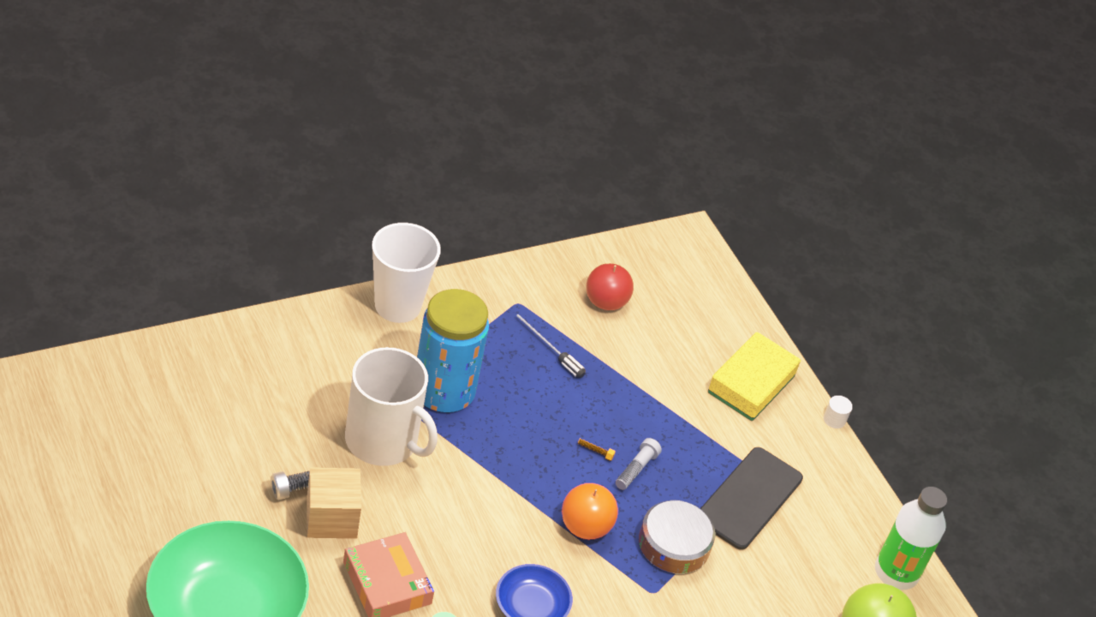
Question: Estimate how far from the lens the sponge at 753,376 is. (Unit: m) Just the number.
Answer: 2.34

Question: Estimate how far from the lens the surface at 988,437 is. (Unit: m) Just the number.
Answer: 3.49

Question: Estimate how far from the lens the bolt at 639,462 is. (Unit: m) Just the number.
Answer: 2.24

Question: Estimate how far from the lens the box at 388,576 is. (Unit: m) Just the number.
Answer: 2.06

Question: Estimate how far from the lens the mug at 384,422 is. (Unit: m) Just the number.
Answer: 2.14

